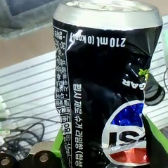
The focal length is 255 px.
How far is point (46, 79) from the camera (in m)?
0.83
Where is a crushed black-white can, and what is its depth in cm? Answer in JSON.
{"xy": [104, 69], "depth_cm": 10.7}
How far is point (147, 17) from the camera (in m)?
0.11
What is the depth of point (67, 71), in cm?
11.0
